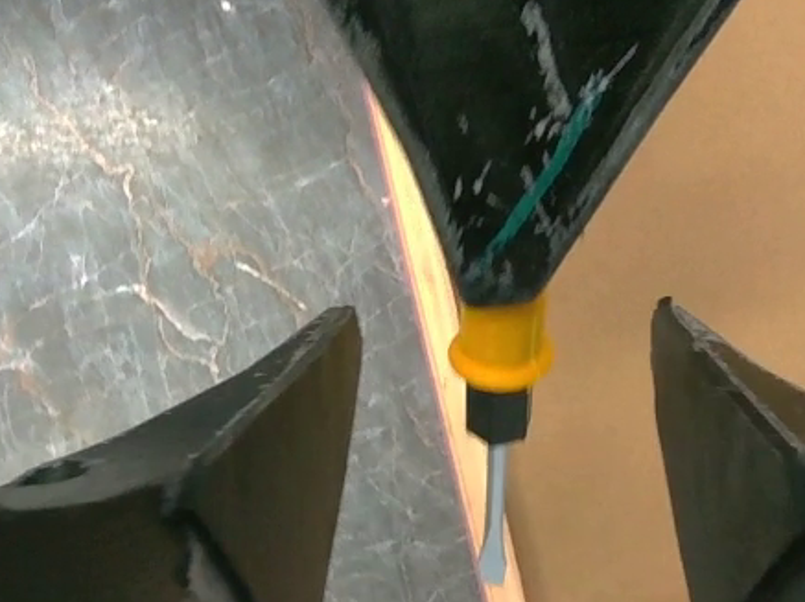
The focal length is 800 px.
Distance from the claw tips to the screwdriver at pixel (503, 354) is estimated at 0.6 inches.
